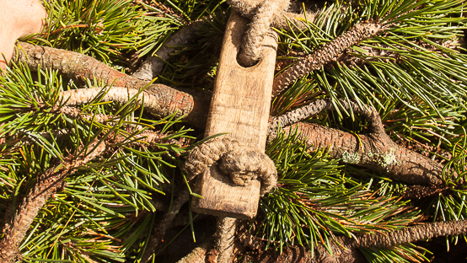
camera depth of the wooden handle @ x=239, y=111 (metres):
0.337
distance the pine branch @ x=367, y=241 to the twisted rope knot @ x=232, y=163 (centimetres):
13.0
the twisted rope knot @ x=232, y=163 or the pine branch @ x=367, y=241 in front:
twisted rope knot
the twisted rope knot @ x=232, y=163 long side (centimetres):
4.9
